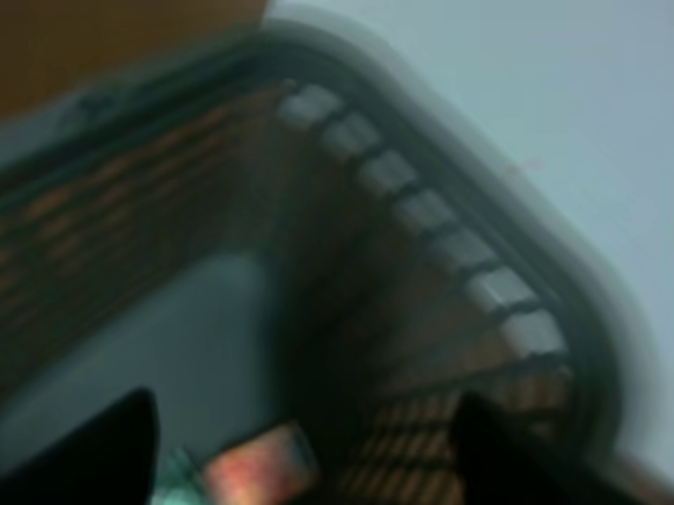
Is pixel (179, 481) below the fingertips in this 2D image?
yes
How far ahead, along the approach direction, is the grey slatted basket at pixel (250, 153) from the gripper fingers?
10.5 inches
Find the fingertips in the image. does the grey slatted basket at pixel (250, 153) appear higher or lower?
higher
